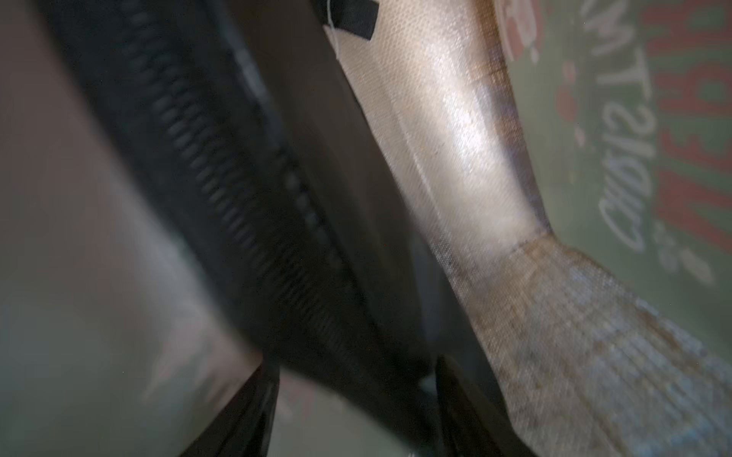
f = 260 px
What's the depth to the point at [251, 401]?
roughly 7.2 centimetres

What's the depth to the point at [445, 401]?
roughly 8.9 centimetres

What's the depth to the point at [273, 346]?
roughly 9.2 centimetres

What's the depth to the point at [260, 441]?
roughly 8.0 centimetres

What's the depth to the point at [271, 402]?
roughly 8.7 centimetres

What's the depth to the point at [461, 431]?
roughly 7.7 centimetres

